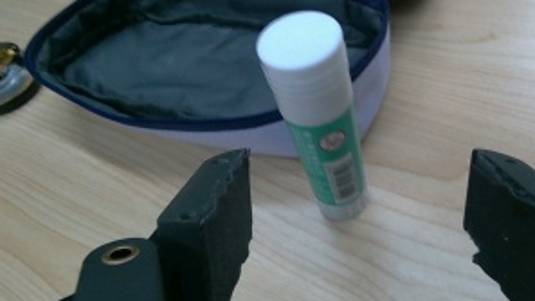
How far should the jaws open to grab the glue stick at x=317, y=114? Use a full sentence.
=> A gripper closing on the glue stick at x=317, y=114 needs an opening of about 2.2 centimetres.
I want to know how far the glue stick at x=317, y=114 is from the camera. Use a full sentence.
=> The glue stick at x=317, y=114 has a depth from the camera of 12.3 centimetres.
